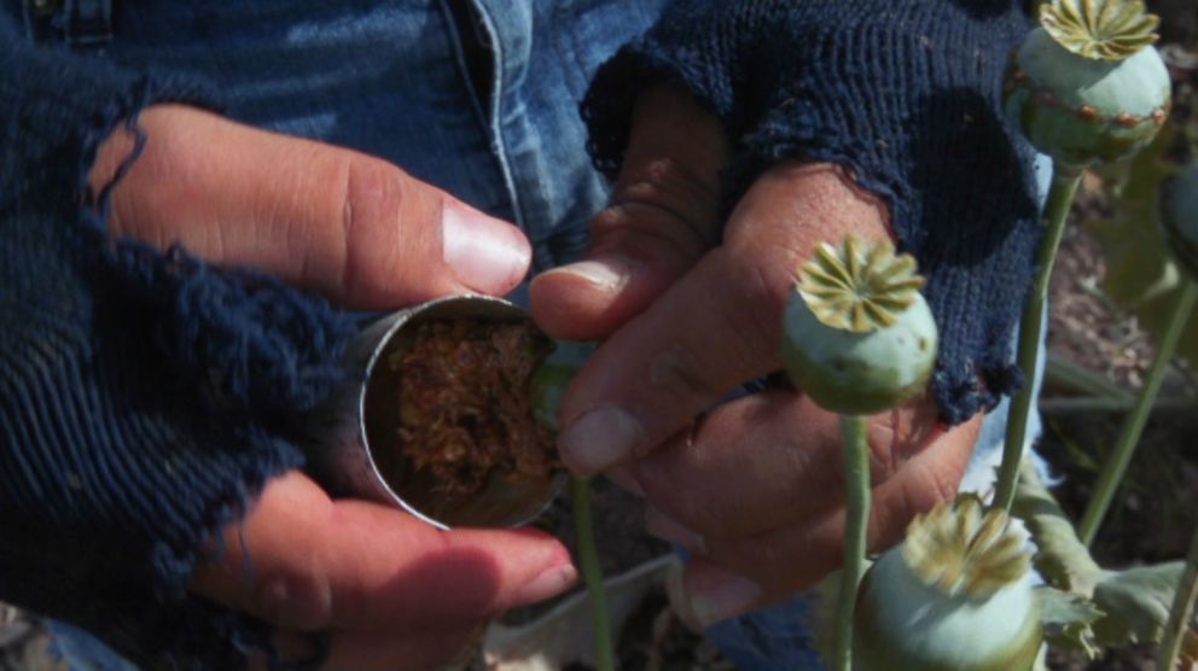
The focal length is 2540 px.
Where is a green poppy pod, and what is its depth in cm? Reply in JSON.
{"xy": [859, 328], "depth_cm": 55.1}
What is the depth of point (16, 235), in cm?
66.4
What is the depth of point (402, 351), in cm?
69.2
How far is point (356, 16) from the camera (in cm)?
78.7
